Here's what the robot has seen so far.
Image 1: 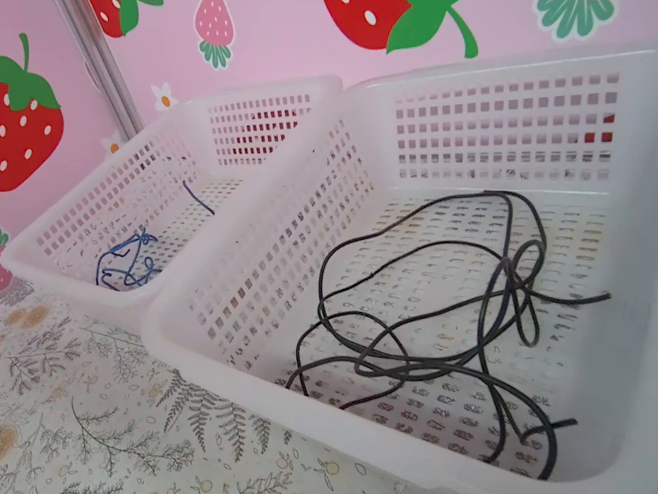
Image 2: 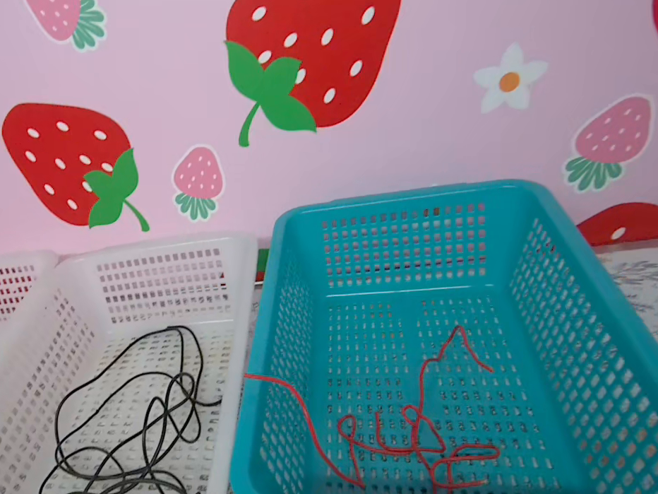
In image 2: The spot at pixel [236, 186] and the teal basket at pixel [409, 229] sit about 21 centimeters from each other.
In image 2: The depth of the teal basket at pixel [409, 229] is 56 centimeters.
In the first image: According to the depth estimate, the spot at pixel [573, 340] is 35 centimeters from the camera.
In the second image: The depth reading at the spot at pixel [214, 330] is 56 centimeters.
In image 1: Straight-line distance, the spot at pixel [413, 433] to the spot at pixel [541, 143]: 26 centimeters.
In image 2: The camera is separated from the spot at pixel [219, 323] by 57 centimeters.
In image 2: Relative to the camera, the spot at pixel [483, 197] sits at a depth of 55 centimeters.
